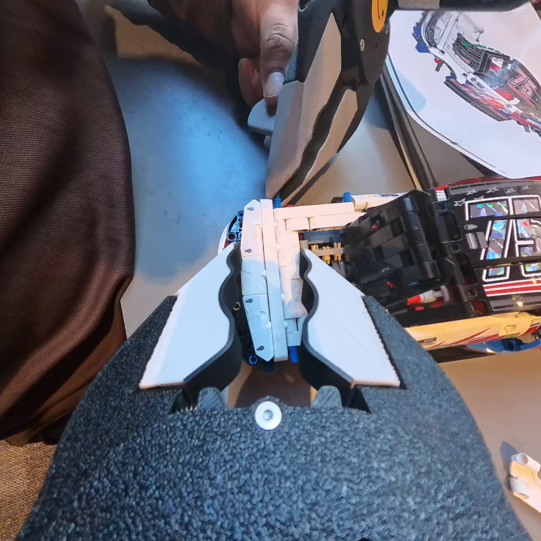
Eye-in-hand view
3D dist point (405, 252) to point (393, 91) (m) = 0.20
nearer to lens (point (135, 192) / point (95, 301)) = point (95, 301)
point (153, 72) camera depth (m) = 0.24
distance camera to point (393, 91) (m) = 0.22
depth at point (405, 252) (m) = 0.11
point (130, 221) z-depth (m) = 0.19
